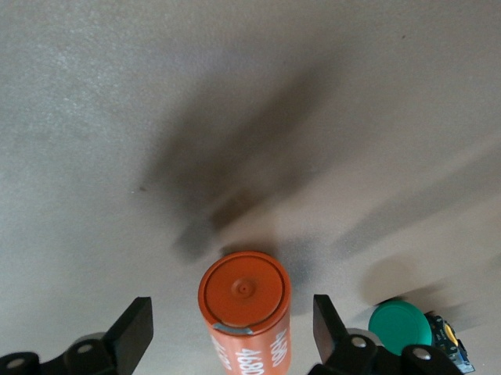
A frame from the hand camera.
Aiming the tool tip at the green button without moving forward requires 100 mm right and 27 mm down.
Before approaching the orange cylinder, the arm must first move 6 mm right and 12 mm up.
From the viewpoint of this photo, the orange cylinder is 143 mm away.
